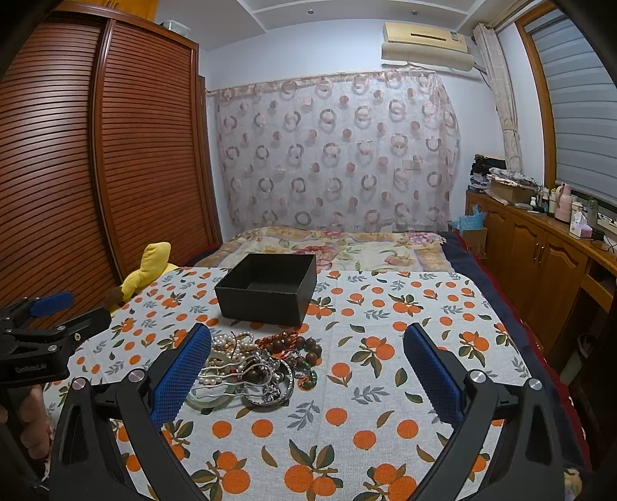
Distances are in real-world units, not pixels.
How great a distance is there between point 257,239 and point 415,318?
1235mm

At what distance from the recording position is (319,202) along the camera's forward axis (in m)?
2.18

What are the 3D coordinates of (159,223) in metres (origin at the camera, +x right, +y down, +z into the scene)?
(-0.714, -0.178, 0.979)

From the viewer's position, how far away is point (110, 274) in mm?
725

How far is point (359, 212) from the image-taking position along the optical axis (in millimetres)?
2149

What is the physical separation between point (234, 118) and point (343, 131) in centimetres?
108.1

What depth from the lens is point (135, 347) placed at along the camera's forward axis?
28.0 centimetres

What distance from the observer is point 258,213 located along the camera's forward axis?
2329 mm

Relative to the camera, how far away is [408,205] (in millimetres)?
2011

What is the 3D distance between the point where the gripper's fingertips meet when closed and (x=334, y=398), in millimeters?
137

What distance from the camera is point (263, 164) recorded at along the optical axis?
2123 mm

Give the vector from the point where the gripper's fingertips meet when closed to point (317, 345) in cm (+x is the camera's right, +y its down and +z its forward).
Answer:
(1.1, 6.6, 14.5)

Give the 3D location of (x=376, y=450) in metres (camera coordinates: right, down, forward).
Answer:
(0.061, 0.167, 0.153)

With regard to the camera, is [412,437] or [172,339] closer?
[412,437]

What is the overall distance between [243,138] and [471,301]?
7.583 feet

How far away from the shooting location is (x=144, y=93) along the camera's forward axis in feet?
2.32

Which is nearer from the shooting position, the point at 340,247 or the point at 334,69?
the point at 340,247

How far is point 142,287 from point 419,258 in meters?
1.20

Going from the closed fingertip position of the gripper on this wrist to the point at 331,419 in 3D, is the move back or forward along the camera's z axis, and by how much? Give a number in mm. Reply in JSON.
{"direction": "forward", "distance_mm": 61}

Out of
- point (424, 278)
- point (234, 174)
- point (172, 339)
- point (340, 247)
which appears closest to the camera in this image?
point (172, 339)

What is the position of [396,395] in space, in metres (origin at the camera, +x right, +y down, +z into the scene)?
(0.093, 0.141, 0.205)

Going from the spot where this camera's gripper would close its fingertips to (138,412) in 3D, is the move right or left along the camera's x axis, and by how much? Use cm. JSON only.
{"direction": "left", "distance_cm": 5.0}

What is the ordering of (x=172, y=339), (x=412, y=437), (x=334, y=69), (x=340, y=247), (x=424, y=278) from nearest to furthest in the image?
(x=412, y=437) → (x=172, y=339) → (x=424, y=278) → (x=340, y=247) → (x=334, y=69)

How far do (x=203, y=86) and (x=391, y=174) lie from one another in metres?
2.09

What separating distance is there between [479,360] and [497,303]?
2.276ft

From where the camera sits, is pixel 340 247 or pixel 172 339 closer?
pixel 172 339

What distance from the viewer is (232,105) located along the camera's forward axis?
6.297ft
